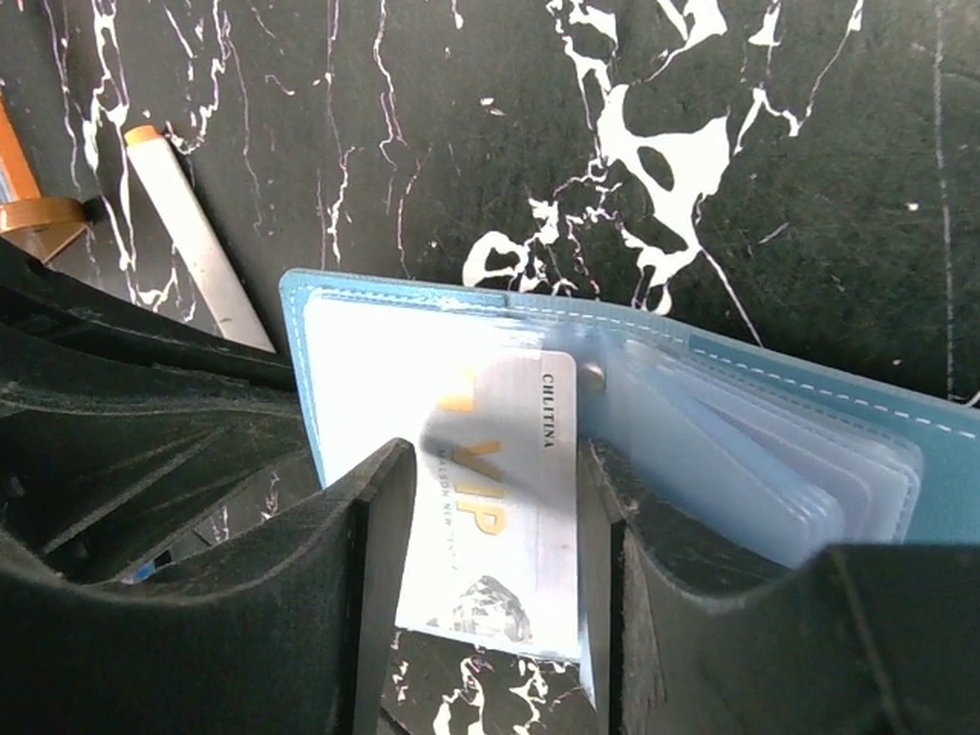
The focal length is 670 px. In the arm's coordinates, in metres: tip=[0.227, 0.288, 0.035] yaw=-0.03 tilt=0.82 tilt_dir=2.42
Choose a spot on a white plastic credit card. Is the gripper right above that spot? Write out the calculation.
White plastic credit card: at (504, 536)
Where the gripper would land: (497, 449)
Error right in the picture ~ 0.000 m
Error up in the picture ~ -0.025 m
Picture right, in the arm's axes = (cos(yaw), sin(yaw)) = (cos(-0.03), sin(-0.03)) = (1.000, -0.030)
Picture up, in the arm's axes = (-sin(yaw), cos(yaw)) = (0.030, 1.000)
Move = error right * picture right + error up * picture up = 0.000 * (1.000, -0.030) + (-0.025) * (0.030, 1.000) = (-0.001, -0.025) m
New position = tip + move = (0.227, 0.288) + (-0.001, -0.025) = (0.226, 0.263) m
Distance to move = sqrt((-0.001)**2 + (-0.025)**2) = 0.025 m
Lined up (within 0.02 m)? 0.025 >= 0.02, so no
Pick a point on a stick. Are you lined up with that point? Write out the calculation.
Stick: at (190, 230)
Where the gripper would land: (497, 449)
Error right in the picture ~ -0.145 m
Error up in the picture ~ 0.033 m
Picture right, in the arm's axes = (cos(yaw), sin(yaw)) = (cos(-0.03), sin(-0.03)) = (1.000, -0.030)
Picture up, in the arm's axes = (-sin(yaw), cos(yaw)) = (0.030, 1.000)
Move = error right * picture right + error up * picture up = -0.145 * (1.000, -0.030) + 0.033 * (0.030, 1.000) = (-0.144, 0.037) m
New position = tip + move = (0.227, 0.288) + (-0.144, 0.037) = (0.083, 0.325) m
Distance to move = sqrt((-0.144)**2 + 0.037**2) = 0.149 m
Lined up (within 0.02 m)? 0.149 >= 0.02, so no
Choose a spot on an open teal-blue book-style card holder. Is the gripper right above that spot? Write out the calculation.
Open teal-blue book-style card holder: at (956, 452)
Where the gripper would land: (497, 449)
Error right in the picture ~ 0.083 m
Error up in the picture ~ 0.021 m
Picture right, in the arm's axes = (cos(yaw), sin(yaw)) = (cos(-0.03), sin(-0.03)) = (1.000, -0.030)
Picture up, in the arm's axes = (-sin(yaw), cos(yaw)) = (0.030, 1.000)
Move = error right * picture right + error up * picture up = 0.083 * (1.000, -0.030) + 0.021 * (0.030, 1.000) = (0.084, 0.019) m
New position = tip + move = (0.227, 0.288) + (0.084, 0.019) = (0.311, 0.307) m
Distance to move = sqrt(0.084**2 + 0.019**2) = 0.086 m
Lined up (within 0.02 m)? 0.086 >= 0.02, so no
